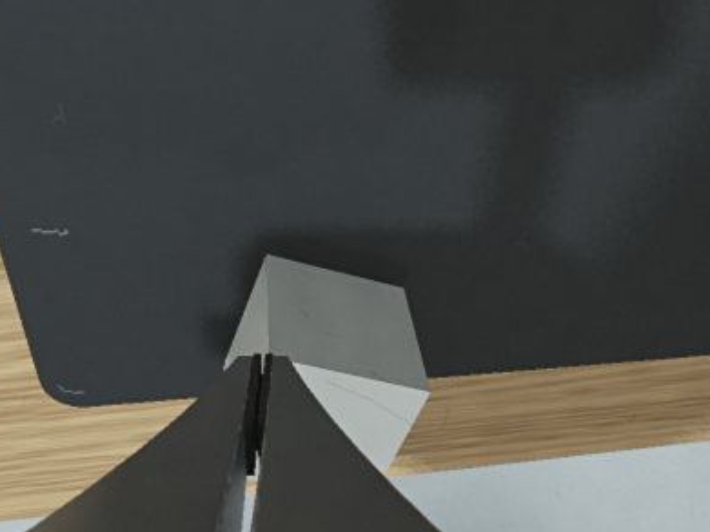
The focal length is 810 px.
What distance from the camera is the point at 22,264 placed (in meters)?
0.20

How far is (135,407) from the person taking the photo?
22.9 cm

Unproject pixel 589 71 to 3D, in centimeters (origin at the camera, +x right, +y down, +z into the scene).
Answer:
(5.3, -4.4, 18.1)

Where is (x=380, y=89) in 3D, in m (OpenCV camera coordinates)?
(0.006, -0.040, 0.178)

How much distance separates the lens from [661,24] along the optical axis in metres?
0.18

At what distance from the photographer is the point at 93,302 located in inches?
8.05

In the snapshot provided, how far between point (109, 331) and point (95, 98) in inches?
2.60

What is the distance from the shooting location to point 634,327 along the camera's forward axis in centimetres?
22.9

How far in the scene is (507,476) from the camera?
1.61 metres

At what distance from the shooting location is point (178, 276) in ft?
0.67

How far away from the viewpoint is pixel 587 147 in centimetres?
19.3
